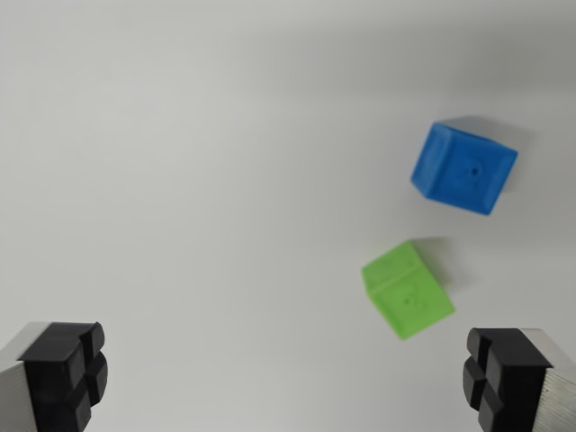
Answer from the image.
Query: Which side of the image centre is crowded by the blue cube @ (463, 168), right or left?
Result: right
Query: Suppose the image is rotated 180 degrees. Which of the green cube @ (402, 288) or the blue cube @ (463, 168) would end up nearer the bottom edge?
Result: the blue cube
